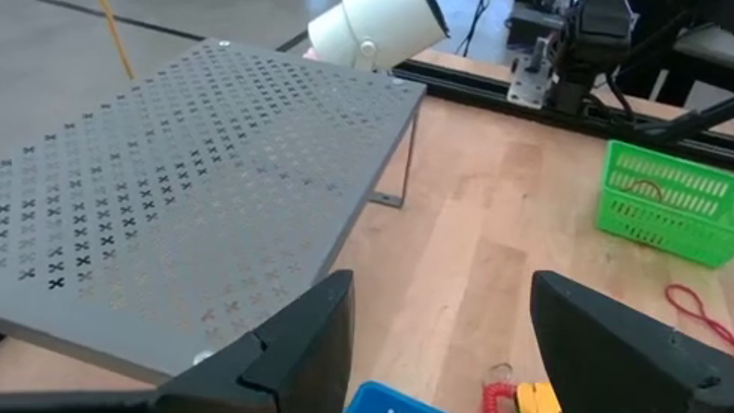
If I'm looking through this camera, how far away is the point at (x=721, y=191)? Answer: about 19.9 inches
how far between the point at (x=14, y=251) and the point at (x=0, y=35) Answer: about 130.2 inches
The point at (x=721, y=191) is how far from the point at (x=521, y=168)? Answer: about 8.5 inches
distance the point at (x=380, y=65) and the point at (x=24, y=48) Answer: about 113.3 inches
What is the distance between the camera and the point at (x=48, y=18)? Answer: about 120.2 inches
